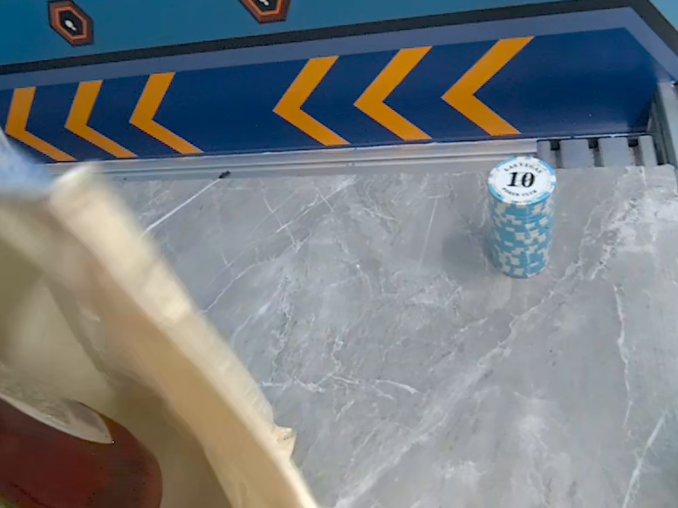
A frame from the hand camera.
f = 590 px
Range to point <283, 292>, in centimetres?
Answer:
about 44.0 centimetres
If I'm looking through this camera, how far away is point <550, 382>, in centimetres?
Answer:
about 35.2 centimetres
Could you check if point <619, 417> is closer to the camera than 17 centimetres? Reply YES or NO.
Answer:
NO
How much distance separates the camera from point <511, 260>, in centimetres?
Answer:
about 39.7 centimetres
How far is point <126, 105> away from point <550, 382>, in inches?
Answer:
about 19.8 inches
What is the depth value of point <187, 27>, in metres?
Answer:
about 0.559 metres
